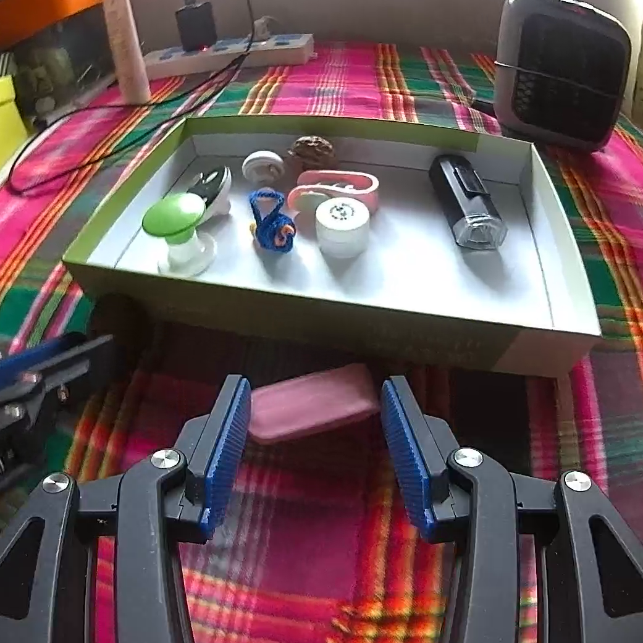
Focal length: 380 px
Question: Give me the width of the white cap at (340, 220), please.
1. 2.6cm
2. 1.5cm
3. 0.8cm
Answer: 1

